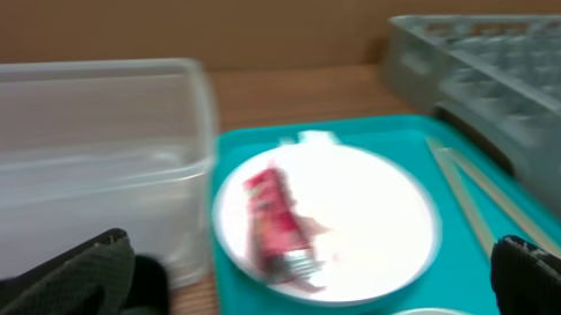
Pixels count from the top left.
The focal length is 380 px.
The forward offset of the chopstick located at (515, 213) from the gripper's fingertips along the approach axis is 216 millimeters.
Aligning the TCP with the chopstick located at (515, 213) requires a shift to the right.
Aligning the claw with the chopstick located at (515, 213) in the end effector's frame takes 196 millimeters right and 173 millimeters down.
